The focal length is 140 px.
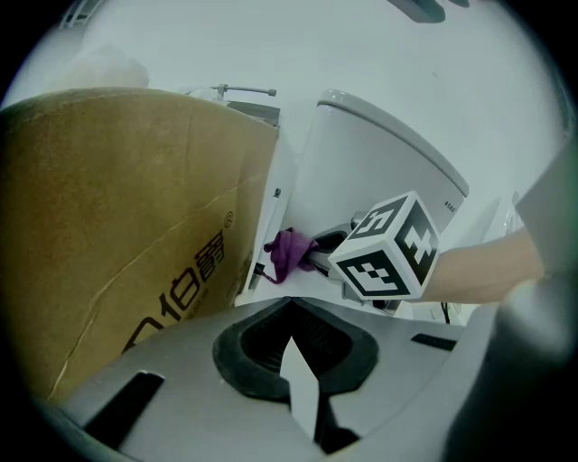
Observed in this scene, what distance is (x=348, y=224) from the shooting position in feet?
0.730

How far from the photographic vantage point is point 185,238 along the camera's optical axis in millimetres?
149

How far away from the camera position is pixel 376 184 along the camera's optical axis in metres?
0.198

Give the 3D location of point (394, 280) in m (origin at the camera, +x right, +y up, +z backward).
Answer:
(0.078, -0.038, -0.085)

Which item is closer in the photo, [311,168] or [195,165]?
[195,165]

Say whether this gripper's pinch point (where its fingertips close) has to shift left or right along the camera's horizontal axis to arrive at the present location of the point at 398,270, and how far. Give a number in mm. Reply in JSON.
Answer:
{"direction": "right", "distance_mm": 67}

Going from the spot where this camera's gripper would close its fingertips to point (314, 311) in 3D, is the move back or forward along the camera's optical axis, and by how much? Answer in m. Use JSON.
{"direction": "back", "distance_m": 0.030}

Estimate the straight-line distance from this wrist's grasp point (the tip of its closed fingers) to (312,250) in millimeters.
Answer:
122

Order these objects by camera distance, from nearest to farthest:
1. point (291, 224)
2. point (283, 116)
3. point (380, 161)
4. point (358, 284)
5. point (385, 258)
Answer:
point (385, 258) → point (358, 284) → point (380, 161) → point (291, 224) → point (283, 116)

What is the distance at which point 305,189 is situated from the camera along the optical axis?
0.229 meters

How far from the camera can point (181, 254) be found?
0.148 meters

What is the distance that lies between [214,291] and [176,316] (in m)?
0.130

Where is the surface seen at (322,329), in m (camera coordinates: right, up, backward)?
(0.019, -0.059, -0.069)

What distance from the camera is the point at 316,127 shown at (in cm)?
17.5

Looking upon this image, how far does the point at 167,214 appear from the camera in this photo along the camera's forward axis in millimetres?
109

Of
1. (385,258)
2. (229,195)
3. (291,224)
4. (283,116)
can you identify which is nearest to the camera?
(385,258)

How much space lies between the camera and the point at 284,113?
1.054 ft

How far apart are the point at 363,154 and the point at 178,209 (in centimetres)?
25.7

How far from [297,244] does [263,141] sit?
239mm

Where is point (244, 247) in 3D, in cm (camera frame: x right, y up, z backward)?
(-14.8, -5.7, -42.7)

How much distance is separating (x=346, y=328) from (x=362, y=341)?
0.012m

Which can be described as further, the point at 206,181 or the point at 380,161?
the point at 380,161

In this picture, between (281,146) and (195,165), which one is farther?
(281,146)

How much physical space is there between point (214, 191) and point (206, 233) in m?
0.066

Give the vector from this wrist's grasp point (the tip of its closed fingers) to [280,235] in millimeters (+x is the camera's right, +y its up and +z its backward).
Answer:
(-24, 44, -111)

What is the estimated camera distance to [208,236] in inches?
7.98

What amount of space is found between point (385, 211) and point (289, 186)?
37.1cm
